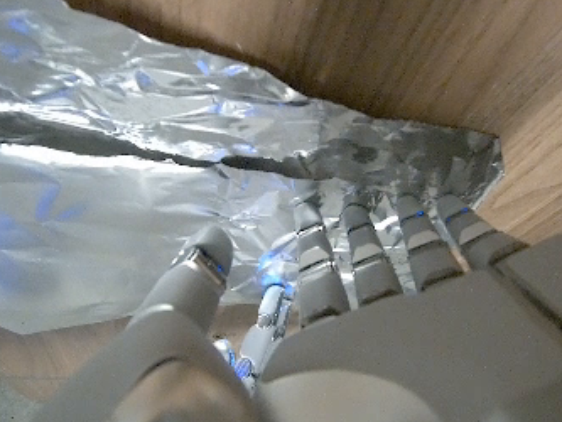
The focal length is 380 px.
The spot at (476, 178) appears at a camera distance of fifteen centimetres.
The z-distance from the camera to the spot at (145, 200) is seventeen centimetres.
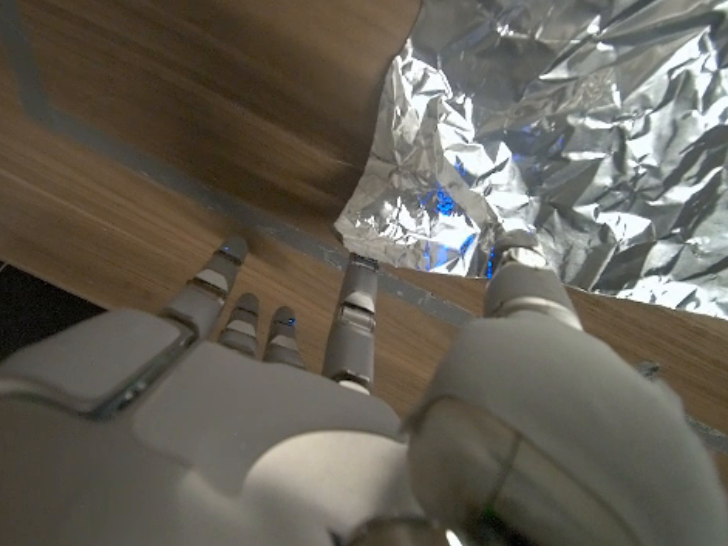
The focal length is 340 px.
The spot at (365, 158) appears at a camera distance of eighteen centimetres.
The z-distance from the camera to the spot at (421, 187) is seventeen centimetres.
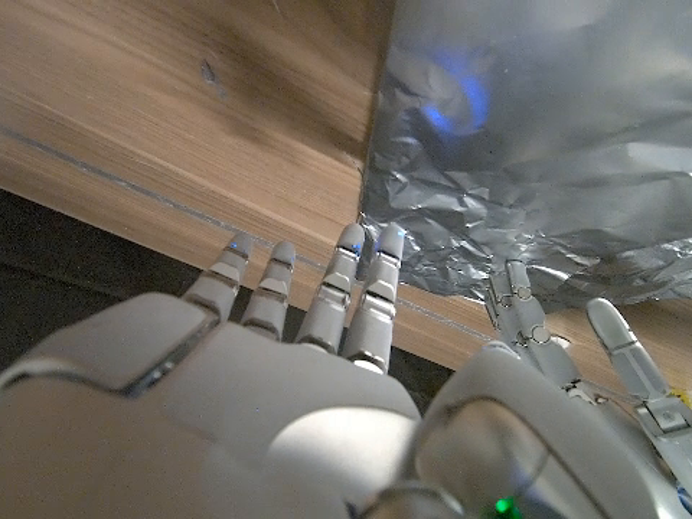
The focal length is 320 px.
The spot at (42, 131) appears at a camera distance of thirty-one centimetres.
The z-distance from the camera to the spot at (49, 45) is twenty-one centimetres.
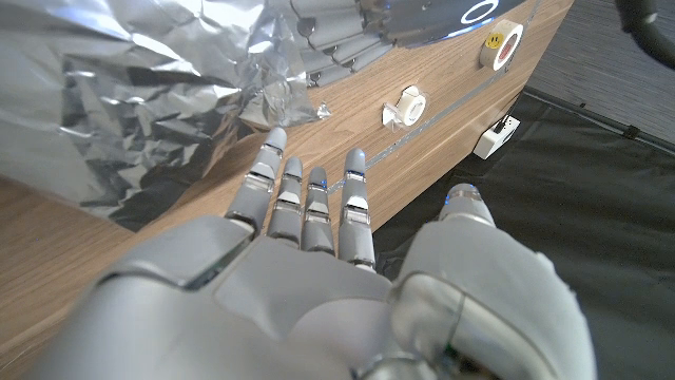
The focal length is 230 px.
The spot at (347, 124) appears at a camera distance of thirty centimetres.
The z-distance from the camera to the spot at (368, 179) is forty-two centimetres.
